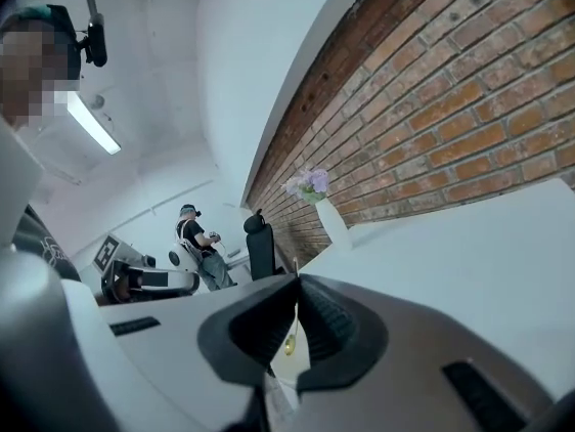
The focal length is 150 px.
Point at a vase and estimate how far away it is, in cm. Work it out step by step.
Pixel: (332, 220)
Edges: (321, 199), (346, 250)
Span in the image = sqrt((346 - 321)^2 + (250 - 199)^2) = 57 px
True span: about 20.8 cm
Distance from the camera = focal length * true span / span in the image = 150 * 20.8 / 57 = 54.7 cm
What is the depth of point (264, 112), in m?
0.726
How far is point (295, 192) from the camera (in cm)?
53.3
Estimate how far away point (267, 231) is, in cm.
121.8
